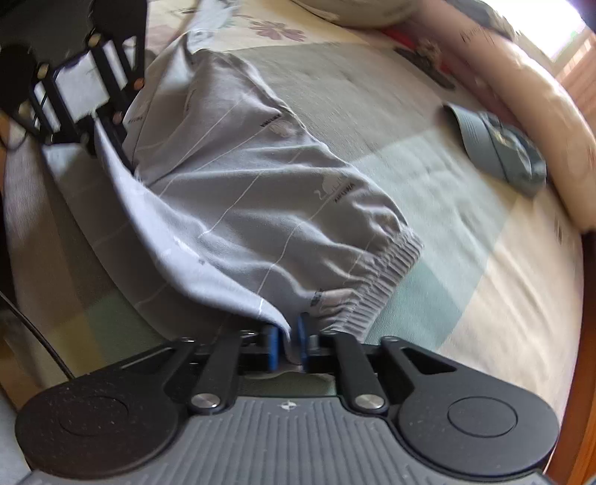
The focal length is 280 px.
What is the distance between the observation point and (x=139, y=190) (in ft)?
0.462

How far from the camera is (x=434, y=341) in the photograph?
19.4 cm

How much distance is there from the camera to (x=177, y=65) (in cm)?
20.6

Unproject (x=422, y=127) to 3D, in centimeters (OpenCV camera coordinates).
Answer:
(18.7, -18.2, 32.9)

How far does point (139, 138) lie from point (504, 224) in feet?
1.453

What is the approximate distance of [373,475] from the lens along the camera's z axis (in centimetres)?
3.7

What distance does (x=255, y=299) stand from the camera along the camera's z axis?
0.436 ft

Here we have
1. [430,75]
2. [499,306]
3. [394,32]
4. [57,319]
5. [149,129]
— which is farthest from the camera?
[394,32]

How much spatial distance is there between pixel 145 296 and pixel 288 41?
1.400 ft

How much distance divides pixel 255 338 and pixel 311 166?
0.151 metres

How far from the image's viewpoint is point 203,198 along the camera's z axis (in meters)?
0.187

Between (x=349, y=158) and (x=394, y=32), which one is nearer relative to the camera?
(x=349, y=158)

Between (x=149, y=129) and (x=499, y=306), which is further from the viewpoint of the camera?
(x=499, y=306)

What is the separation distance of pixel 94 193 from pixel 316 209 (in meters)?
0.171

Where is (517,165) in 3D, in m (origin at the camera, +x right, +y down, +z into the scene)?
(0.382, -0.153, 0.330)

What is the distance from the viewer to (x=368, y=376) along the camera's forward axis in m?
0.068

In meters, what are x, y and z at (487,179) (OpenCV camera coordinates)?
(0.303, -0.118, 0.335)

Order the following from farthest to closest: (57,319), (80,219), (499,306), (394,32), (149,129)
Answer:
(394,32) → (499,306) → (149,129) → (80,219) → (57,319)

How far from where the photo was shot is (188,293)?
120 mm

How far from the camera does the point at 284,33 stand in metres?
0.367

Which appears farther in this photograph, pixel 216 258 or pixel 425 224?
pixel 425 224

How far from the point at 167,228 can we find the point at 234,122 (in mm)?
109

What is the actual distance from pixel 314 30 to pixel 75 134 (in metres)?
0.488
